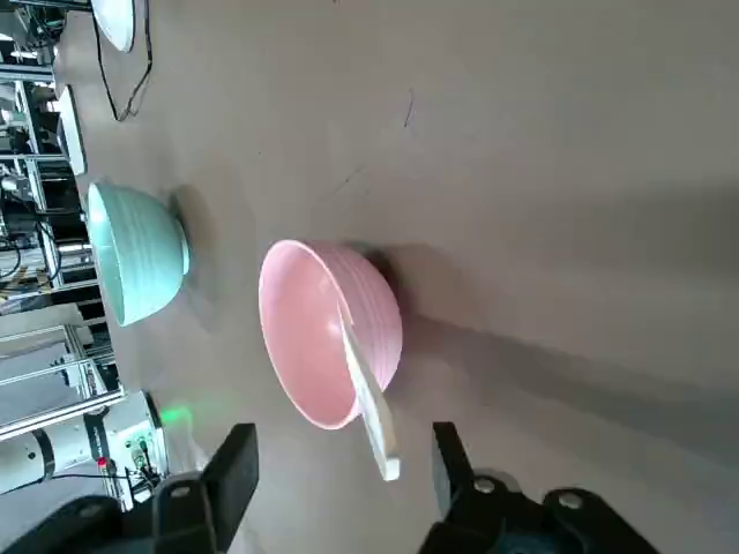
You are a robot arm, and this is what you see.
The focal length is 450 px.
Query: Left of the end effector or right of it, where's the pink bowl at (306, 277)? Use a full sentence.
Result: In this image, the pink bowl sits on the gripper's left.
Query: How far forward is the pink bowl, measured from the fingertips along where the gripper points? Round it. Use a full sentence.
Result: The fingertips would draw even with the pink bowl after a forward move of 7 inches.
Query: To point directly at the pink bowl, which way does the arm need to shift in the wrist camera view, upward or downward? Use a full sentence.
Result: Seen from the hand camera, aiming at the pink bowl calls for a shift up.
